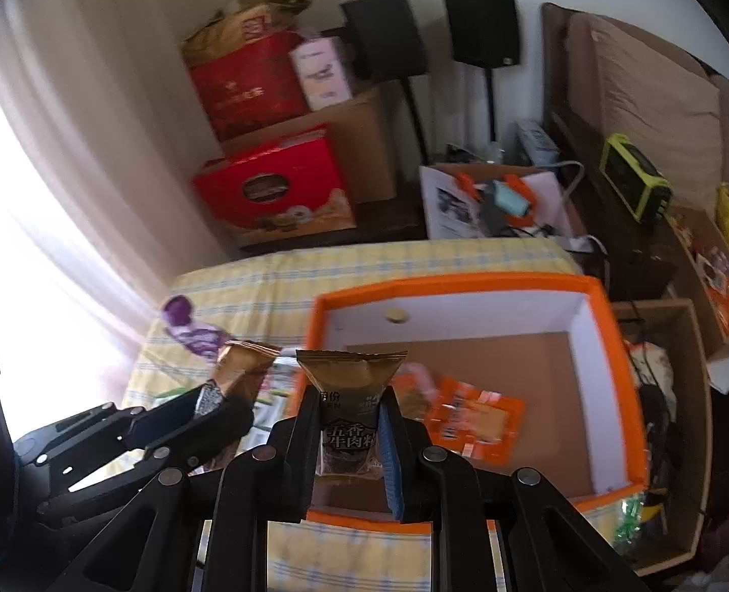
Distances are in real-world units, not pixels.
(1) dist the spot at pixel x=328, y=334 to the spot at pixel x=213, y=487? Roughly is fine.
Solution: ~0.20 m
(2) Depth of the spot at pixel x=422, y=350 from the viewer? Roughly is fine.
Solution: ~0.29 m
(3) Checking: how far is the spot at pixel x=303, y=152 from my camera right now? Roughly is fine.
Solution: ~0.56 m
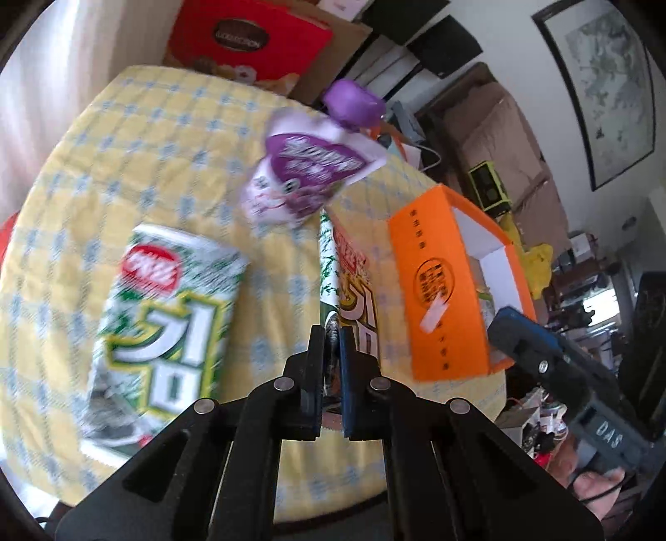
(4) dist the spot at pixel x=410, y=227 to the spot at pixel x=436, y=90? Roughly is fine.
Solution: ~1.04 m
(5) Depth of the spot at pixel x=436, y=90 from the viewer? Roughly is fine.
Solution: ~0.86 m
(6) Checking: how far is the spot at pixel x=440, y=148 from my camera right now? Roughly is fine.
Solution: ~0.80 m
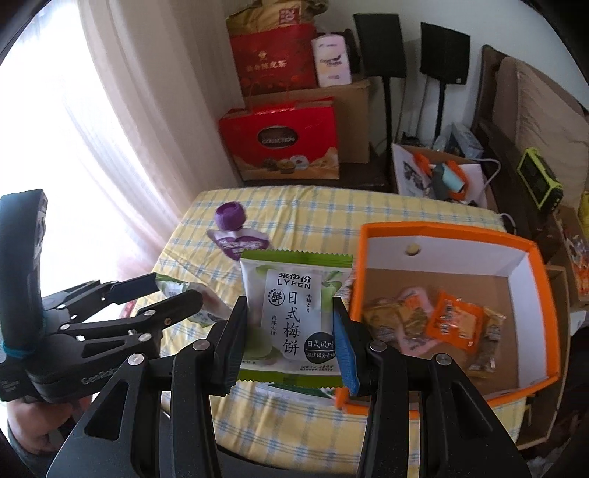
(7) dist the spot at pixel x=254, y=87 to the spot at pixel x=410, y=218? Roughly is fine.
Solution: ~0.57 m
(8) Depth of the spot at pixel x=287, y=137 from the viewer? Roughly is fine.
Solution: ~0.57 m
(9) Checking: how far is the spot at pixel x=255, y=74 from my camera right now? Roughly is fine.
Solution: ~0.52 m
